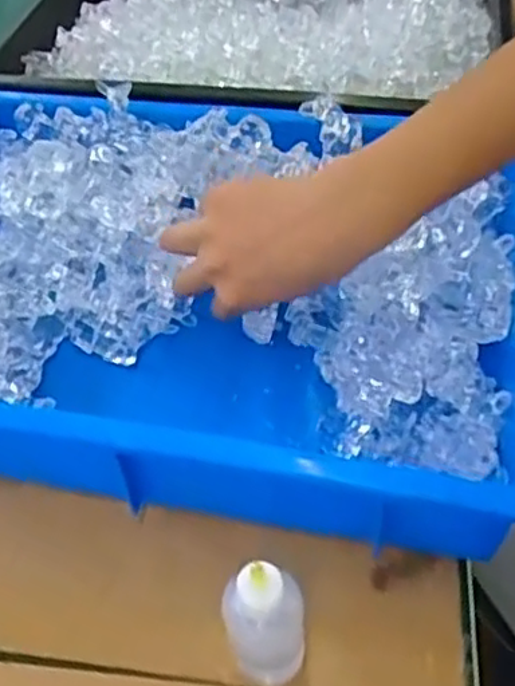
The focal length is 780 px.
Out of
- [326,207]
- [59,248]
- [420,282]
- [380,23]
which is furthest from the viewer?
[380,23]

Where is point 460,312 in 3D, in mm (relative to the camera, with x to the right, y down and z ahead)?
(116, -18, 449)

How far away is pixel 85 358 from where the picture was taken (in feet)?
1.665

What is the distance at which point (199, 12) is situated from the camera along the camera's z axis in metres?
0.661

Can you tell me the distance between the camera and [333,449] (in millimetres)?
447

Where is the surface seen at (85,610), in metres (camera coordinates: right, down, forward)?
(-0.090, 0.137, 0.428)

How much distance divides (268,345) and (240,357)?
20 millimetres

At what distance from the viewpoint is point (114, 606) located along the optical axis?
1.404ft

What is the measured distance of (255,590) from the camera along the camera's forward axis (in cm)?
33.1

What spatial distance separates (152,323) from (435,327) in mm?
182

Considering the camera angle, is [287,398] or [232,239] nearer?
[232,239]

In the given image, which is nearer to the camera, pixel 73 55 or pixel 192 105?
pixel 192 105

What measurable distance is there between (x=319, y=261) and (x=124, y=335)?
157mm

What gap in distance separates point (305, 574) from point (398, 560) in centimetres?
5.0

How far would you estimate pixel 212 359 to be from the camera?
0.509 meters

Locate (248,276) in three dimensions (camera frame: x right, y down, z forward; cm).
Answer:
(-0.5, -3.7, 42.1)

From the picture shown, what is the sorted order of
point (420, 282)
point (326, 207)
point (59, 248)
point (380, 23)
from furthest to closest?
point (380, 23) → point (59, 248) → point (420, 282) → point (326, 207)

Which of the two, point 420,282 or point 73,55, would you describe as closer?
point 420,282

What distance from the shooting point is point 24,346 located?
0.486 meters

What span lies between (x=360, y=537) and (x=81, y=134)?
0.329 metres

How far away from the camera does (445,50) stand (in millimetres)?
575

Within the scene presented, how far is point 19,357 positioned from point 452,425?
260 mm

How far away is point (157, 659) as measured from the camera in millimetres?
407
